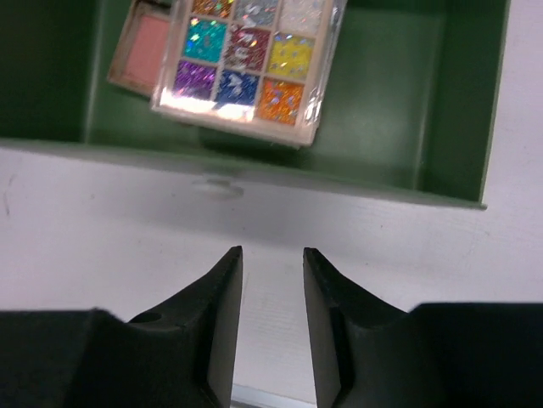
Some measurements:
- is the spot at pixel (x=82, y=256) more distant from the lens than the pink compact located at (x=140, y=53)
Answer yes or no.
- Yes.
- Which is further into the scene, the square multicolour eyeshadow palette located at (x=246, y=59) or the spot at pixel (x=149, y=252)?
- The more distant is the spot at pixel (x=149, y=252).
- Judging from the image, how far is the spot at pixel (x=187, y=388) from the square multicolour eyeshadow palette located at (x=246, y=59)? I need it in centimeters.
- Looks like 12.4 centimeters.
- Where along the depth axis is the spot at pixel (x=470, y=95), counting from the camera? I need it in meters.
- Close to 0.128 meters.
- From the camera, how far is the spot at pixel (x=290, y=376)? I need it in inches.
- I'd estimate 11.7 inches.
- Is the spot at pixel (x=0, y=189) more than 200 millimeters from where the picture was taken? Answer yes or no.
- Yes.
